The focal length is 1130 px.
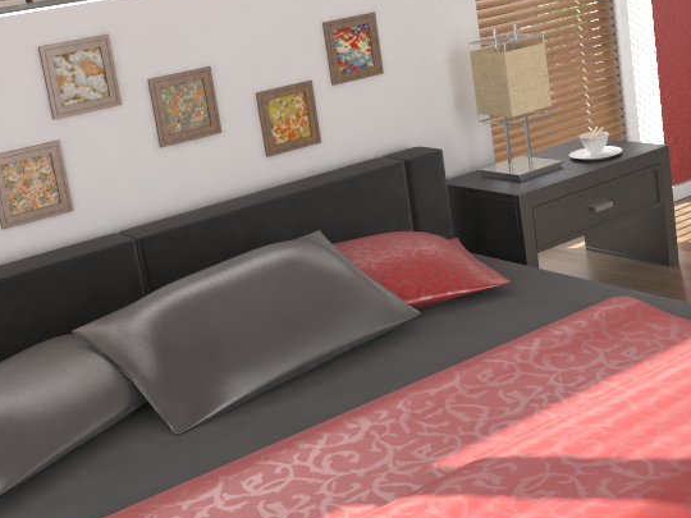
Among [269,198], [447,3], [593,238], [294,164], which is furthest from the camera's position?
[593,238]

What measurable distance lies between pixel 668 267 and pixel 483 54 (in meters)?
1.00

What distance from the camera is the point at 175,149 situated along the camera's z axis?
330 cm

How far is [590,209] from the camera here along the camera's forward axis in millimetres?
3684

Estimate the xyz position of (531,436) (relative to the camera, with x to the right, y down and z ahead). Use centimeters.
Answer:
(34, 32, 208)

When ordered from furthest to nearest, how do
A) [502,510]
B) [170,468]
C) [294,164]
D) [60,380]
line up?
[294,164] → [60,380] → [170,468] → [502,510]

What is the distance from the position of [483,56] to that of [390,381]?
1489mm

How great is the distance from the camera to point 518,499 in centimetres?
187

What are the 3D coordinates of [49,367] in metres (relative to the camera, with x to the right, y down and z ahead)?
(-0.65, 0.24, 2.55)

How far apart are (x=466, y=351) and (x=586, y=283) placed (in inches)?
19.5

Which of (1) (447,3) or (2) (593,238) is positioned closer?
(1) (447,3)

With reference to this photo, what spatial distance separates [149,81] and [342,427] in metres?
1.39

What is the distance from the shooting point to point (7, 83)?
3.00 meters

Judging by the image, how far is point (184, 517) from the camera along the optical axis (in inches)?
79.5

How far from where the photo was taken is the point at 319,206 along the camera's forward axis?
3.39 meters

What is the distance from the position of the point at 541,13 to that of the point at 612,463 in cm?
279

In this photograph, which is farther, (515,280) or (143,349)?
(515,280)

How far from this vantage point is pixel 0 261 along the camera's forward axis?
3.07 metres

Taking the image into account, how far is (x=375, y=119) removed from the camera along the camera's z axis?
145 inches

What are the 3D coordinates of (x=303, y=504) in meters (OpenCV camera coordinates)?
(-0.07, 0.42, 2.01)

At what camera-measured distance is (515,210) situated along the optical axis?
3.52 metres

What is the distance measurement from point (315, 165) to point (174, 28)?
641 millimetres

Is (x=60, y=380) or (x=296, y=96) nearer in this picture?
(x=60, y=380)
